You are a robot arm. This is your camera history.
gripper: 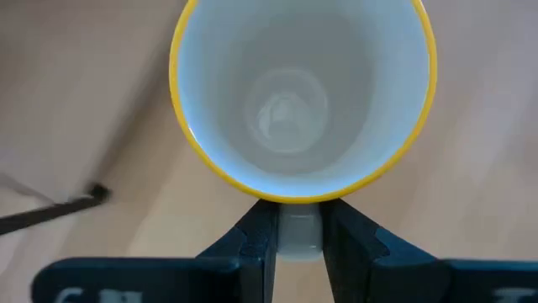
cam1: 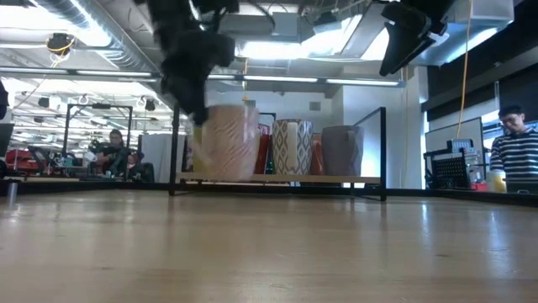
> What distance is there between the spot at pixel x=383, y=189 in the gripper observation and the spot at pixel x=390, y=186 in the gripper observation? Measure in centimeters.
~0.6 centimeters
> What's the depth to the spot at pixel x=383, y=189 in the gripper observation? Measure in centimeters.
~22.1 centimeters
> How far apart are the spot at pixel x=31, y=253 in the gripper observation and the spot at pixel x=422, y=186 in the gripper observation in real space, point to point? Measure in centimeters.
~31.9 centimeters
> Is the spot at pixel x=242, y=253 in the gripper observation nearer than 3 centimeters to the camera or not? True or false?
false
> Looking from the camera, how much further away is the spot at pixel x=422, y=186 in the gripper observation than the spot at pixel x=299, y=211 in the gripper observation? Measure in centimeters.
~12.9 centimeters
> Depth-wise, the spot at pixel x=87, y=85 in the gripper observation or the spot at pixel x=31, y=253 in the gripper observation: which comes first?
the spot at pixel x=87, y=85 in the gripper observation
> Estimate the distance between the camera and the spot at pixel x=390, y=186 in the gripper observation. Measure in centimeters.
~22.2 centimeters
